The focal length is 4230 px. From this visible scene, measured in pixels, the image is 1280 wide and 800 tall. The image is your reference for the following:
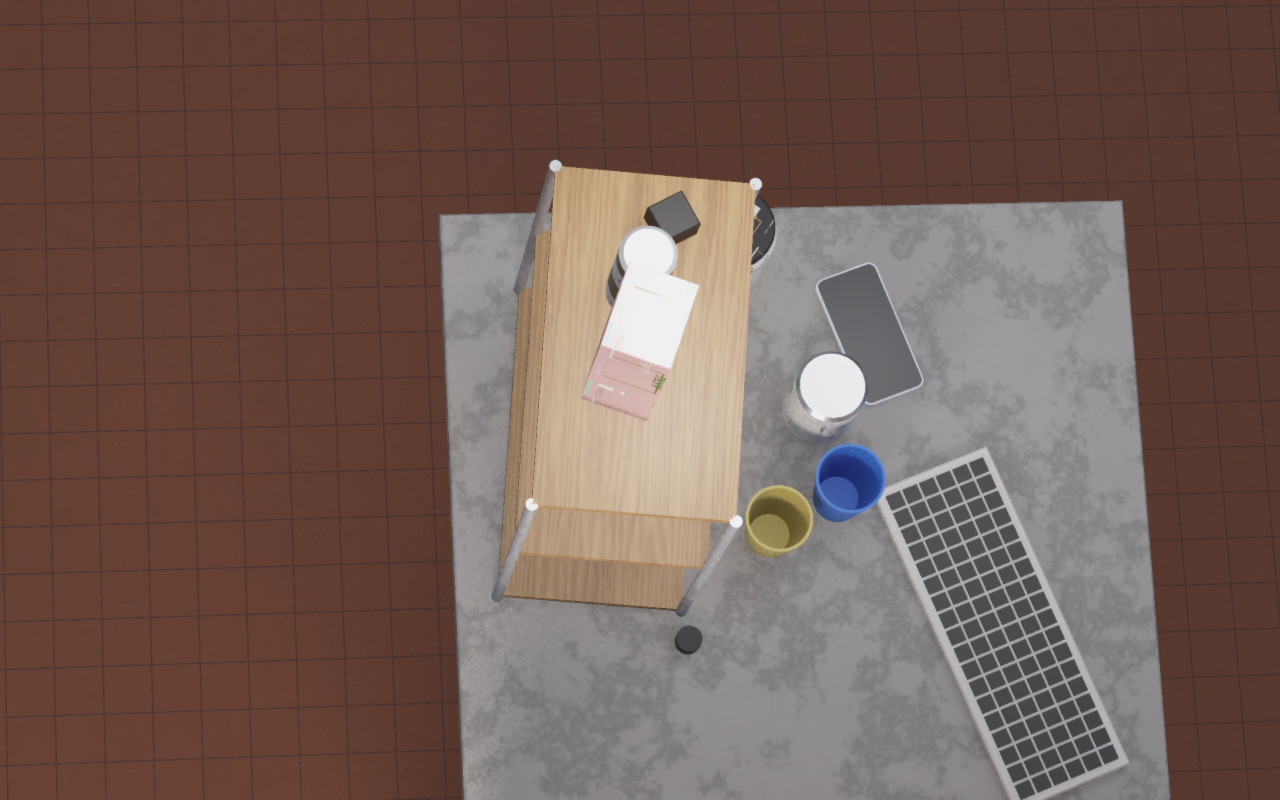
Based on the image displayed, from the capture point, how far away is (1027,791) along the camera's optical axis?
427.8cm

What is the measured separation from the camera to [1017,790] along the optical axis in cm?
427.7

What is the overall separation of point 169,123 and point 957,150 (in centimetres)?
99.9

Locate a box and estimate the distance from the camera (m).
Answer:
(639, 341), 3.696 m

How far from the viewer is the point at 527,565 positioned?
14.058ft

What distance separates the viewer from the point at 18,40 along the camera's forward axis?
529.3 centimetres

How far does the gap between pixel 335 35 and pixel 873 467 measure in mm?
1338

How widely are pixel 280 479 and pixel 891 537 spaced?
1.109m

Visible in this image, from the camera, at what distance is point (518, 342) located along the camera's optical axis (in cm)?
433.9

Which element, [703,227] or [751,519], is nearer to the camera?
[703,227]

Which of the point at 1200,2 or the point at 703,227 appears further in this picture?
the point at 1200,2

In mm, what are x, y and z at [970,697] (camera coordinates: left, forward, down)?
(-336, 4298, 303)

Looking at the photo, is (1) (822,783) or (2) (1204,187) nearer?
(1) (822,783)

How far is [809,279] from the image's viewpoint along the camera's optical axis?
4.398 meters

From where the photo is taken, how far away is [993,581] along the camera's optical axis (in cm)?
432.6

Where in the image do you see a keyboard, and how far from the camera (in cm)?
(1000, 629), 431.5 cm

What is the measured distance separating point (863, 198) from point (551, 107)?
0.412 meters

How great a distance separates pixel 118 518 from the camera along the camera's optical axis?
5.164m

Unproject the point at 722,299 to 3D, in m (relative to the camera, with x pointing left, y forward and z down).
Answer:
(-0.077, 3.920, -0.093)
